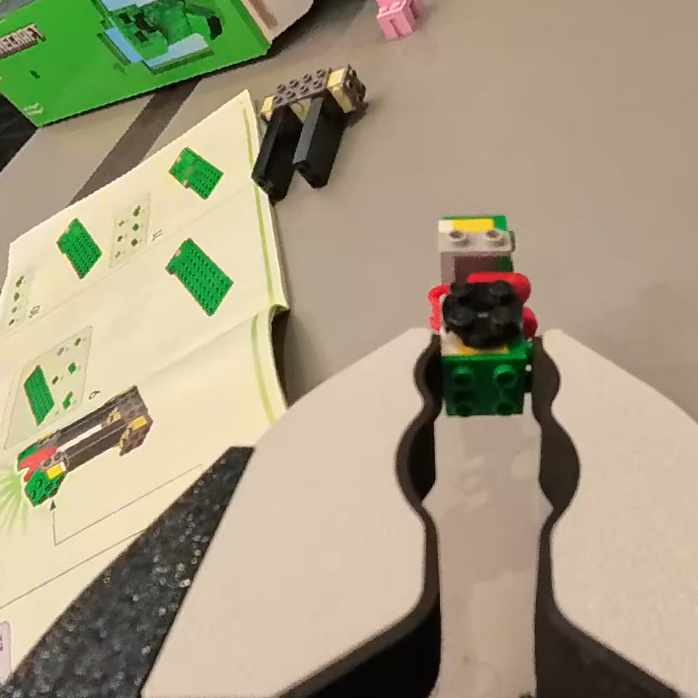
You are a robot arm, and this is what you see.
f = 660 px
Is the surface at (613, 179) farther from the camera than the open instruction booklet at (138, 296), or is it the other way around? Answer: the open instruction booklet at (138, 296)
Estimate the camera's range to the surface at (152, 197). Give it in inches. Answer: 15.9 inches
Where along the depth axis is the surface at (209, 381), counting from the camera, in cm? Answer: 24.4 centimetres
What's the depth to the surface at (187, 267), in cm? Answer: 33.2 centimetres
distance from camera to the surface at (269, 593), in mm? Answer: 75 millimetres
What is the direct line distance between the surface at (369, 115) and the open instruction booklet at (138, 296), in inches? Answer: 5.5 inches
